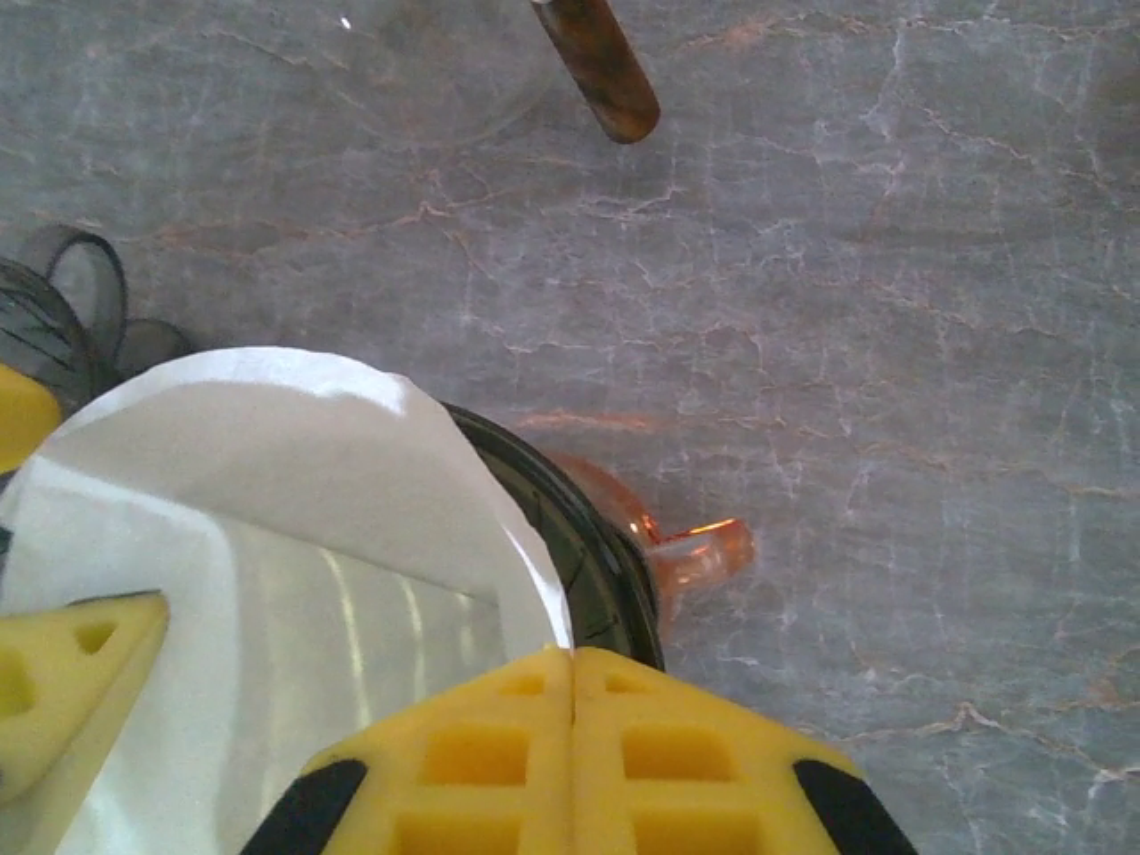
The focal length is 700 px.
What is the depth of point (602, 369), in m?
0.282
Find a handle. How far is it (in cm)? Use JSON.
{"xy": [588, 36], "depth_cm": 21.9}
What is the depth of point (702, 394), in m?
0.275
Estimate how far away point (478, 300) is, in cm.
29.3
